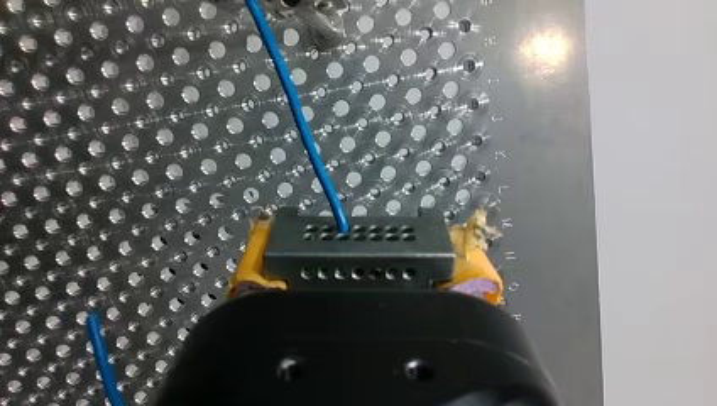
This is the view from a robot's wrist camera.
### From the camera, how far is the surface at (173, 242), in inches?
12.1 in.

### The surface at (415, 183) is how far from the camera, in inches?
12.5 in.

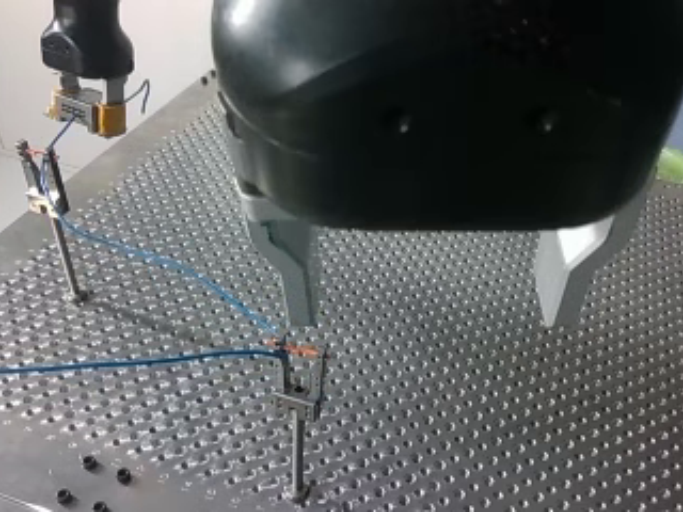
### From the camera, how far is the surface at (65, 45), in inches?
22.6 in.

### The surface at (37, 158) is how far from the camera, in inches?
21.9 in.

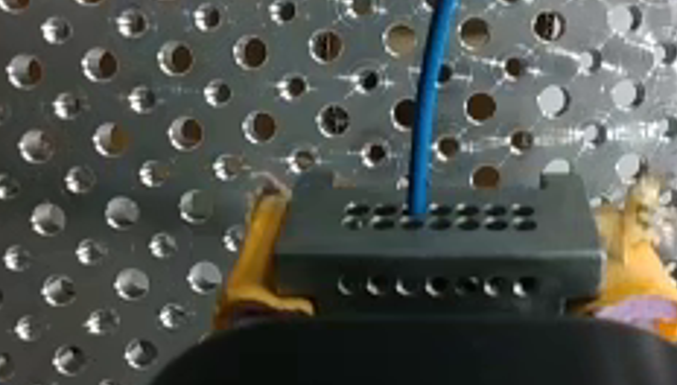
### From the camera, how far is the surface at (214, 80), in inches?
9.5 in.

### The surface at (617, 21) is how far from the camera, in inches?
9.0 in.

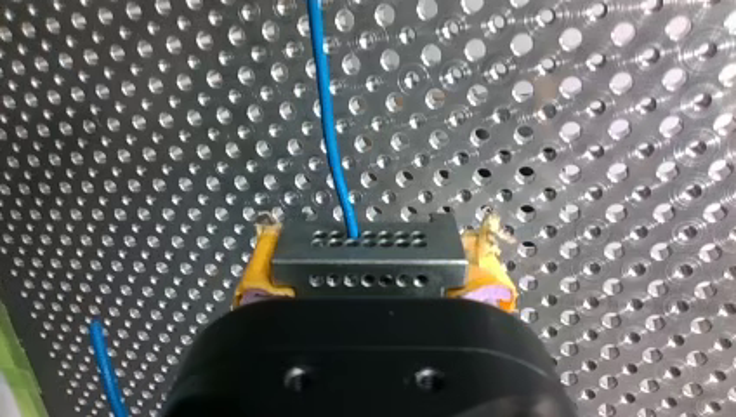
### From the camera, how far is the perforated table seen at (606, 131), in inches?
9.1 in.

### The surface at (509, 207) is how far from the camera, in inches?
10.3 in.

